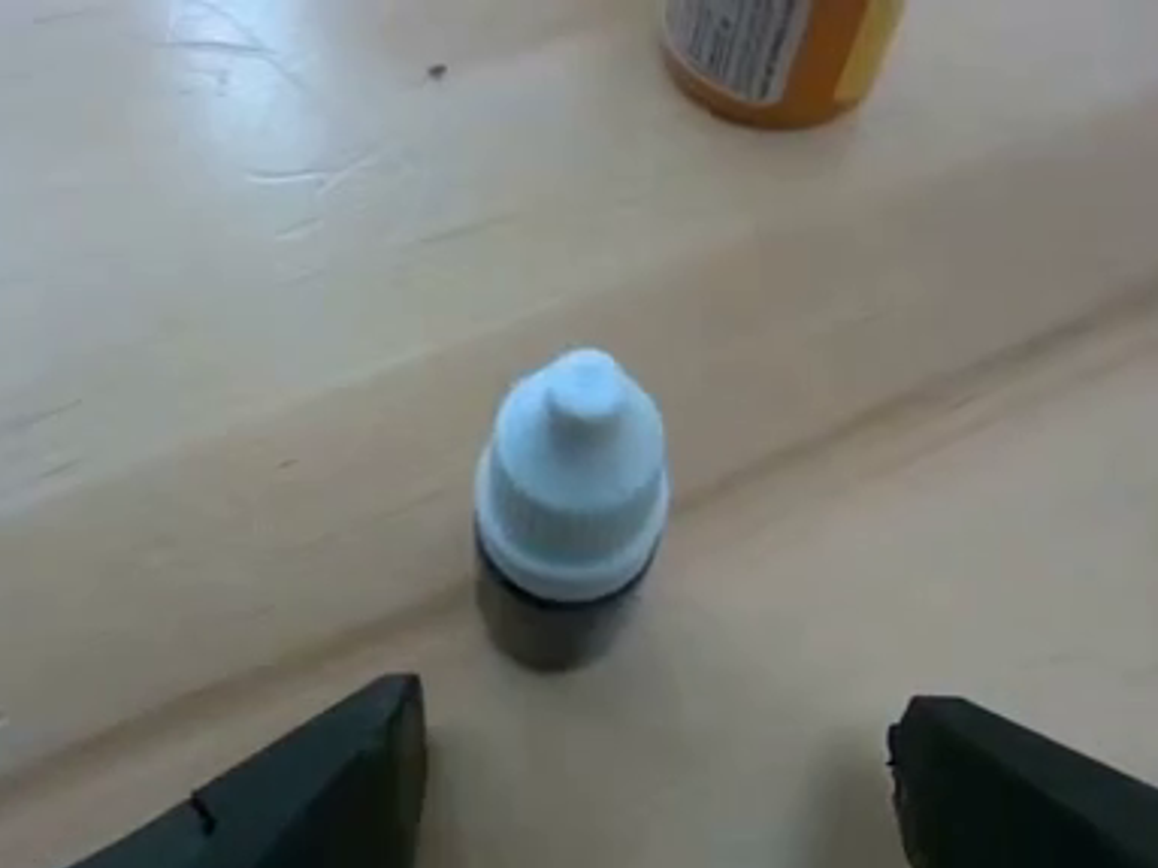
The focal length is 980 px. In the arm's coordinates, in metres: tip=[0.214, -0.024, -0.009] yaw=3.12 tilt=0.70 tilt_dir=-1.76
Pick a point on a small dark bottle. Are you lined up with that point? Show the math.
Small dark bottle: at (566, 545)
Where the gripper would land, going straight down: (660, 726)
Gap right in the image ≈ -0.014 m
Gap up in the image ≈ 0.010 m
Image right, in the arm's axes = (cos(yaw), sin(yaw)) = (cos(3.12), sin(3.12)) = (-1.000, 0.022)
Image up, in the arm's axes = (-sin(yaw), cos(yaw)) = (-0.022, -1.000)
Move = gap right × image right + gap up × image up = -0.014 × (-1.000, 0.022) + 0.010 × (-0.022, -1.000) = (0.014, -0.010) m
Goal = tip + move = (0.214, -0.024) + (0.014, -0.010) = (0.228, -0.034) m
Distance to move = √(0.014² + (-0.010)²) = 0.017 m
Lined up (within 0.02 m)? 0.017 < 0.02, so yes
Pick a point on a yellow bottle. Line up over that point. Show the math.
Yellow bottle: at (787, 49)
Where the gripper would land, going straight down: (660, 726)
Gap right in the image ≈ 0.018 m
Gap up in the image ≈ 0.090 m
Image right, in the arm's axes = (cos(yaw), sin(yaw)) = (cos(3.12), sin(3.12)) = (-1.000, 0.022)
Image up, in the arm's axes = (-sin(yaw), cos(yaw)) = (-0.022, -1.000)
Move = gap right × image right + gap up × image up = 0.018 × (-1.000, 0.022) + 0.090 × (-0.022, -1.000) = (-0.020, -0.090) m
Goal = tip + move = (0.214, -0.024) + (-0.020, -0.090) = (0.194, -0.114) m
Distance to move = √((-0.020)² + (-0.090)²) = 0.092 m
Already lined up (within 0.02 m)? 0.092 ≥ 0.02, so no
